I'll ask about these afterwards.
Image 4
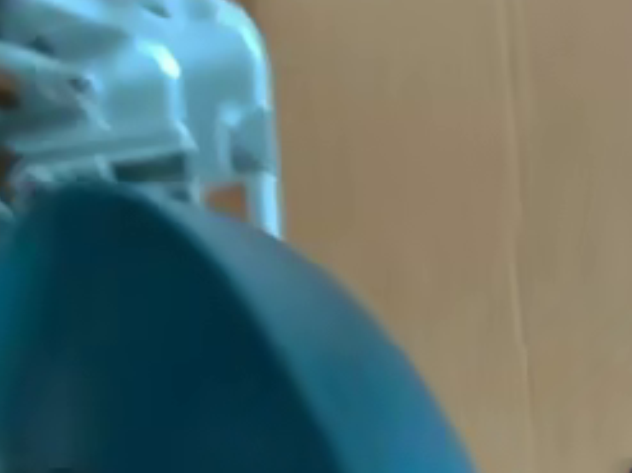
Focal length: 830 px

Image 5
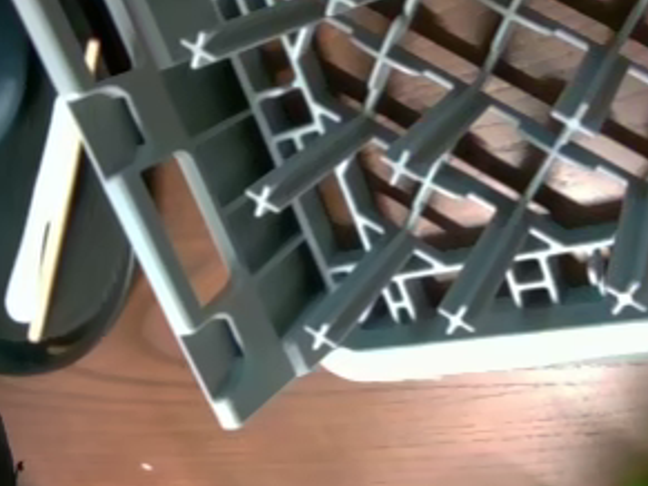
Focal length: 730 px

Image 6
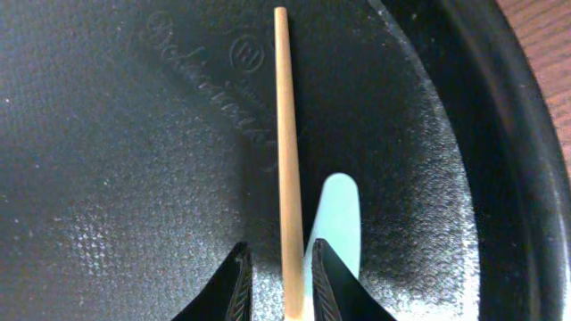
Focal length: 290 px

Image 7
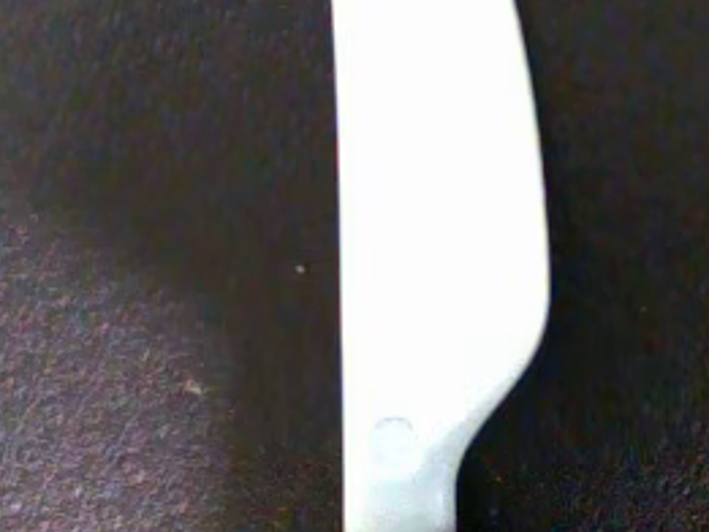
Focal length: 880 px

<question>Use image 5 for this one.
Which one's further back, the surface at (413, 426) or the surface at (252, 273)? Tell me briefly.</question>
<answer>I'd go with the surface at (413, 426).</answer>
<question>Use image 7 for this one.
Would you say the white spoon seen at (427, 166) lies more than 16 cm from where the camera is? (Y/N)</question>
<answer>N</answer>
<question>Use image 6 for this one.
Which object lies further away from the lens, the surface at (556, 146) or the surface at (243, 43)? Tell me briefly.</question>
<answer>It's the surface at (243, 43).</answer>
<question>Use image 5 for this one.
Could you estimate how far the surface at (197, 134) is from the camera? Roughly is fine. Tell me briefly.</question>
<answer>Approximately 30 cm.</answer>
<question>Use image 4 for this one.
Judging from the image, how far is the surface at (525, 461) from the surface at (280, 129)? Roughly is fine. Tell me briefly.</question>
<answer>I get 26 cm.</answer>
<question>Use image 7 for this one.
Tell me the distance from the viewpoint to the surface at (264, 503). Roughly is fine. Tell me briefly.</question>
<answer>The surface at (264, 503) sits about 10 cm away.</answer>
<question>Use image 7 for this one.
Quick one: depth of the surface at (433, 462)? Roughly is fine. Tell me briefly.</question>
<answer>9 cm or so.</answer>
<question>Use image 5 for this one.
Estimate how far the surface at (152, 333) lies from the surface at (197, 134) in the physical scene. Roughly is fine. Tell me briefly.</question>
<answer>Approximately 19 cm.</answer>
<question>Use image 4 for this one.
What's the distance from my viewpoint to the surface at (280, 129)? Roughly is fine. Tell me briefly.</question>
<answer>56 cm or so.</answer>
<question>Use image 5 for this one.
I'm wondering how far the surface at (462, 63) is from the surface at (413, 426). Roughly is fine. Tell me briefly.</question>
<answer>Around 20 cm, point to point.</answer>
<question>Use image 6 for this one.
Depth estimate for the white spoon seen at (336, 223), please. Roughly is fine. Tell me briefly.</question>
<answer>It's roughly 10 cm from the lens.</answer>
